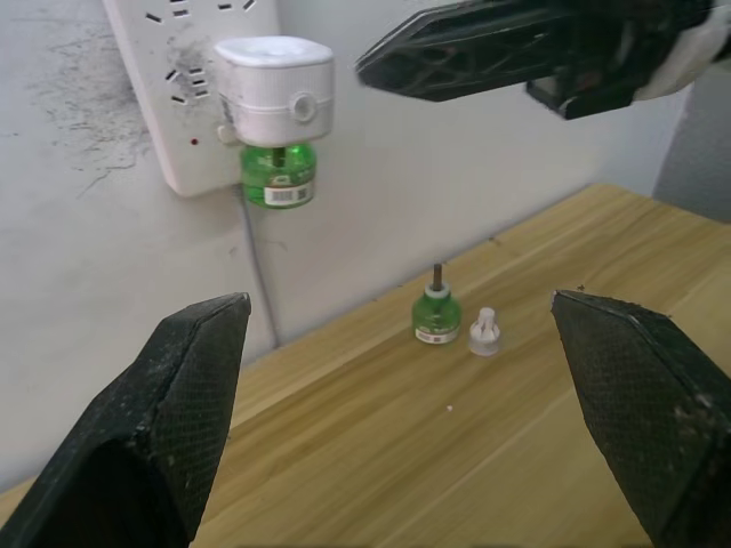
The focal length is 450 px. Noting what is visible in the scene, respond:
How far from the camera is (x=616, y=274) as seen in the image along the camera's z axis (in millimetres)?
463

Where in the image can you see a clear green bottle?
(279, 180)

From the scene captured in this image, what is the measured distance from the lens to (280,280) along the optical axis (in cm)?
42.4

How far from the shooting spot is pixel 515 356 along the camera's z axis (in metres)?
0.39

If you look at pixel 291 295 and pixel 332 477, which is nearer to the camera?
pixel 332 477

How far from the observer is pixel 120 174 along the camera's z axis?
28.5 cm

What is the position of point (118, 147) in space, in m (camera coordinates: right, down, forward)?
(-0.151, -0.075, 0.276)

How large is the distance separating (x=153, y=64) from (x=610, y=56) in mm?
220

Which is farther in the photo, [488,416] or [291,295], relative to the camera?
[291,295]

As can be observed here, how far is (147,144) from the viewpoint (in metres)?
0.28

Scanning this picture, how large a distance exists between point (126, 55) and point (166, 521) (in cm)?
24.7

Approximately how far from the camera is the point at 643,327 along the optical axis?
75 mm

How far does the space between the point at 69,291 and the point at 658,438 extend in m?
0.34

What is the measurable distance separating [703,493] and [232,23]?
0.939 ft

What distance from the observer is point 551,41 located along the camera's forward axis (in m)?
0.15

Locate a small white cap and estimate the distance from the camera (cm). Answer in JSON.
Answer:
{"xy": [487, 332], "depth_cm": 39.3}

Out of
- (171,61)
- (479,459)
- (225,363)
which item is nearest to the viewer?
(225,363)

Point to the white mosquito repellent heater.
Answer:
[274,89]

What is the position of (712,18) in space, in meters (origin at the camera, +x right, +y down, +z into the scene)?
(0.118, -0.085, 0.153)

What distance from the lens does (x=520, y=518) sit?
0.939 feet
